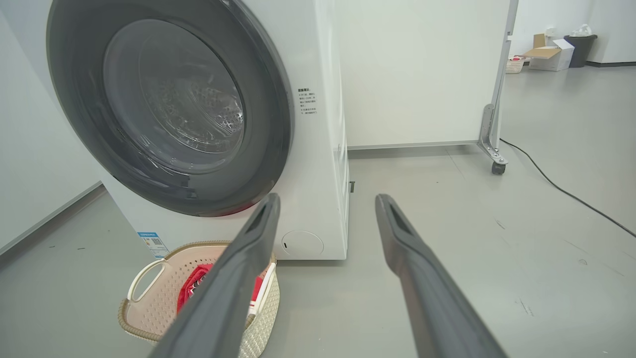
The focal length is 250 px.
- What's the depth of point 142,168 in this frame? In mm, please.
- ~554 mm
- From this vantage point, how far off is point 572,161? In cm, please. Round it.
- ~96 cm
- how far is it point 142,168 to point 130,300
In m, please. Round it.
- ~0.29 m
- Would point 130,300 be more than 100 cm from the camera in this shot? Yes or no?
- no
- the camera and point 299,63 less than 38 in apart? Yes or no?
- yes
